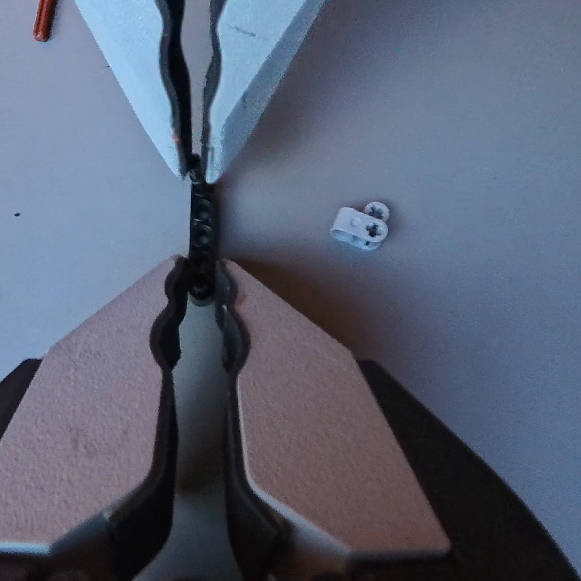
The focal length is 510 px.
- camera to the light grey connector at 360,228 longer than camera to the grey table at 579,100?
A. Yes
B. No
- B
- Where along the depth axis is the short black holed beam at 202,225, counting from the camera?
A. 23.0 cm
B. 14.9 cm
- B
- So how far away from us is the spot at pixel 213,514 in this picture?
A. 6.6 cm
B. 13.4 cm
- B
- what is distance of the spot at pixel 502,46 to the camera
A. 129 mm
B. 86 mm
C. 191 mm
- C
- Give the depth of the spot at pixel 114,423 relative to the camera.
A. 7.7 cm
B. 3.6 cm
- A
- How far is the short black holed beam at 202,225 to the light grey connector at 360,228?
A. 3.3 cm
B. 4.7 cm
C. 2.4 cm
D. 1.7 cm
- B
